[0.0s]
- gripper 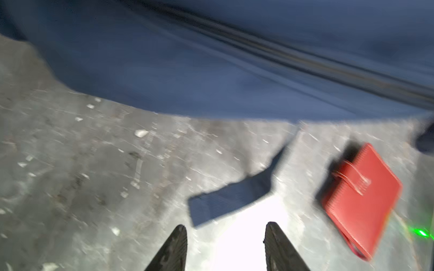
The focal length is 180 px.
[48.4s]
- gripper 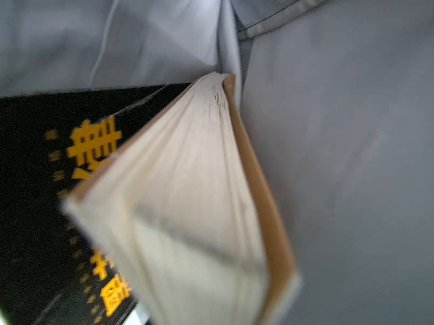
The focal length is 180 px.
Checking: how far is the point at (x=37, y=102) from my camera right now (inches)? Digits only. 3.5
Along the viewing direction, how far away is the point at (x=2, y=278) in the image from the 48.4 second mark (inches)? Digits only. 3.4
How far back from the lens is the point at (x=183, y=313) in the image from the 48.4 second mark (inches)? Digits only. 2.2
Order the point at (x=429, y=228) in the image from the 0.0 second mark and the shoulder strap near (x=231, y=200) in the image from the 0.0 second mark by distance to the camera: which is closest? shoulder strap near (x=231, y=200) in the image from the 0.0 second mark
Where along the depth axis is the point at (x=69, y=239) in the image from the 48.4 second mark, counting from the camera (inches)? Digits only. 4.2
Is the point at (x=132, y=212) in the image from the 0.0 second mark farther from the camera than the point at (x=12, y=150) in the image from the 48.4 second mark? Yes
